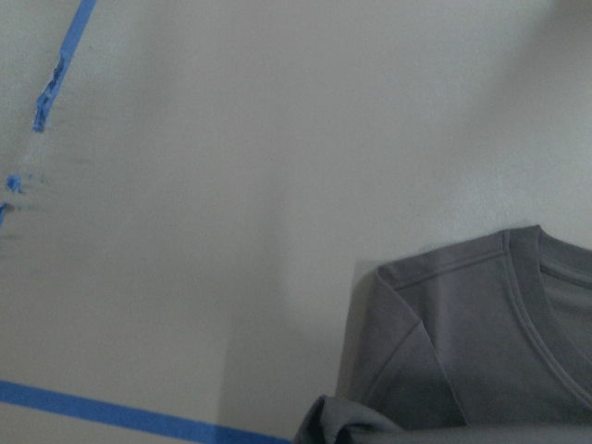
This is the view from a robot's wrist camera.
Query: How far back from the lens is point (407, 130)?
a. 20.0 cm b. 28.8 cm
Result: b
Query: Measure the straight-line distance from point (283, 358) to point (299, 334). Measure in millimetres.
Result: 16 mm.
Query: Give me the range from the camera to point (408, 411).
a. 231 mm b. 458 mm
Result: a
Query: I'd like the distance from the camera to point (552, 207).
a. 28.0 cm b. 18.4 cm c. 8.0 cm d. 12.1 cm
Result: a
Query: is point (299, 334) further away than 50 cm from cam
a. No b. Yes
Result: a
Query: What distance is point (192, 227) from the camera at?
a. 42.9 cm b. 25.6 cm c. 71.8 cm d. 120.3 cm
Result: b
